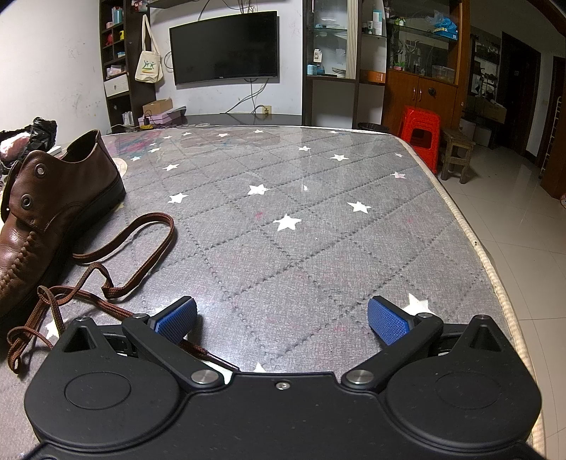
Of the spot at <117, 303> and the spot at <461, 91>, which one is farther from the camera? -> spot at <461, 91>
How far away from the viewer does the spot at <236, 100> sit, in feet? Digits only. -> 7.1
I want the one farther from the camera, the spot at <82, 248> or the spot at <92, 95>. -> spot at <92, 95>
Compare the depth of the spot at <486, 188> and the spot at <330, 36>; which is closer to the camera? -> spot at <330, 36>
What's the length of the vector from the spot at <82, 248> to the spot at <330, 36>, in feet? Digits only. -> 6.6
